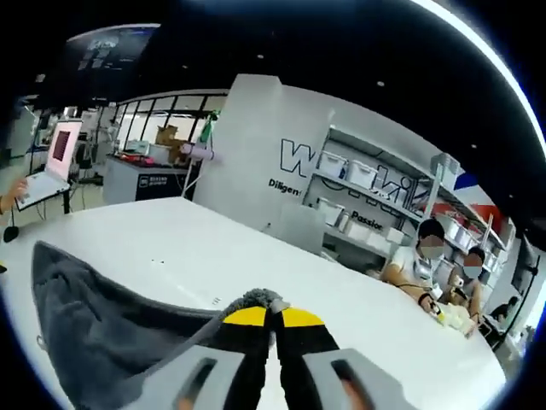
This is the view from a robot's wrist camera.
Q: Which is at less depth: pixel x=347, y=172 or pixel x=339, y=254?
a) pixel x=339, y=254
b) pixel x=347, y=172
A: b
Q: Say the depth of the lettered partition wall near x=257, y=145.
a) 150 centimeters
b) 250 centimeters
c) 90 centimeters
d) 417 centimeters
A: b
Q: How far from the camera would you say pixel x=221, y=269 is?
a) 23 centimeters
b) 35 centimeters
c) 54 centimeters
A: c
Q: Not the pixel distance, the real one: how far is pixel x=339, y=254 from the lettered partition wall near x=257, y=145?
a) 102 centimeters
b) 199 centimeters
A: b
Q: how far is it pixel x=304, y=111 to pixel x=246, y=197
a) 158 centimeters
b) 269 centimeters
c) 456 centimeters
A: a
Q: What depth does the camera see pixel x=304, y=111 at?
a) 228 centimeters
b) 110 centimeters
A: a
